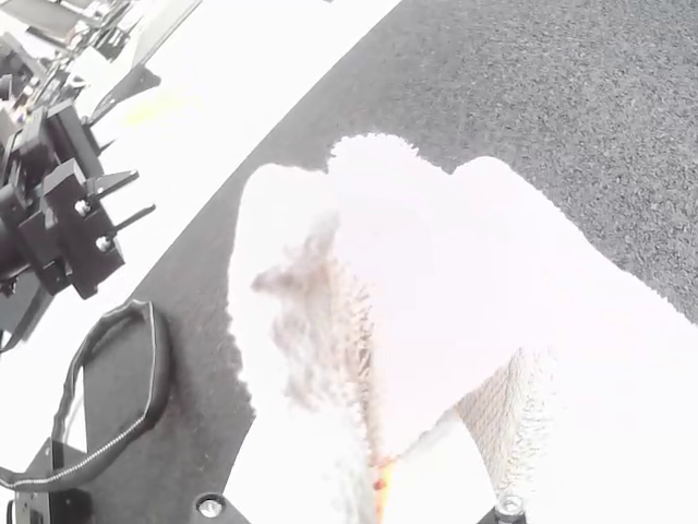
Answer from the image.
Operator: Please report the distance between the lens and point [260, 97].
A) 0.272m B) 0.141m C) 0.073m D) 0.525m
Robot: D) 0.525m
Operator: Please report the distance between the lens and point [165, 478].
A) 0.204m B) 0.549m C) 0.335m D) 0.125m
Robot: C) 0.335m
Operator: Please report the distance between the lens and point [581, 104].
A) 0.959m B) 1.855m C) 0.256m D) 0.496m
Robot: C) 0.256m
Operator: Please report the distance between the lens and point [634, 174].
A) 0.220m B) 0.432m C) 0.848m
Robot: A) 0.220m
Operator: Please report the distance between the lens and point [107, 96].
A) 0.928m B) 1.478m
Robot: A) 0.928m
Operator: Please report the distance between the lens and point [65, 496].
A) 0.589m B) 0.373m C) 0.237m
Robot: B) 0.373m
